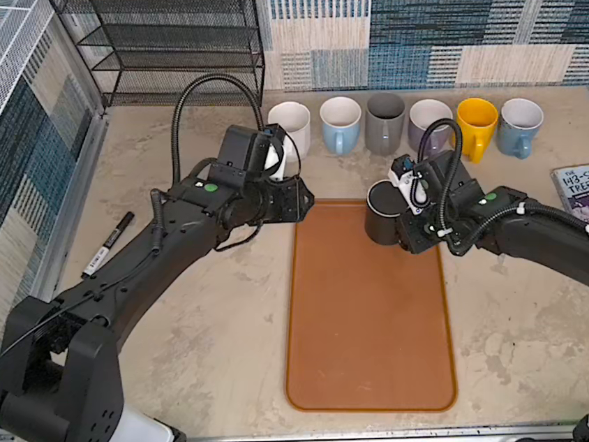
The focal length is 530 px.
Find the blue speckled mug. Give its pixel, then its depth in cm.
(520, 121), 105.3 cm
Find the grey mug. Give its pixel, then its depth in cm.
(385, 111), 105.5 cm
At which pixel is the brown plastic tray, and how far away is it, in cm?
(356, 345), 86.8 cm
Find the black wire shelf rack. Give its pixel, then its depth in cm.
(130, 3), 106.8 cm
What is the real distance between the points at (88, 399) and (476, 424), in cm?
60.5
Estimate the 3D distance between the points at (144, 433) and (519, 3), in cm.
100.5
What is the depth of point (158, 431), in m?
0.62
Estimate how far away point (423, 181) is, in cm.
74.7
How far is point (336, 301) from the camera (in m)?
0.92
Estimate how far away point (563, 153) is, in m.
1.12
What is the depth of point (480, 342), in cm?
87.5
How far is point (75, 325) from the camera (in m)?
0.46
